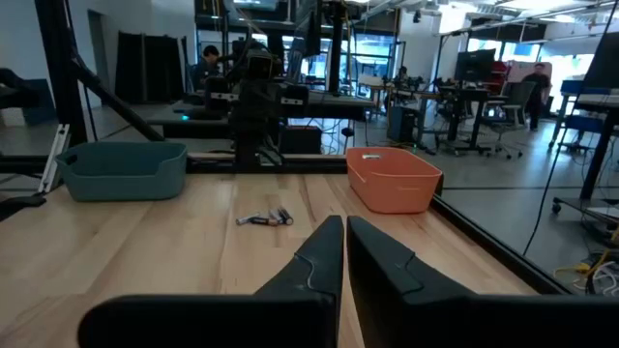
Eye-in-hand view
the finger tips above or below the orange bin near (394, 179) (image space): below
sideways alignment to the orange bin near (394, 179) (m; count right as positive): +0.13
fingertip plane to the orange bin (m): 0.41
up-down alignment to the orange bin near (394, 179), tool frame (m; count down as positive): +0.14
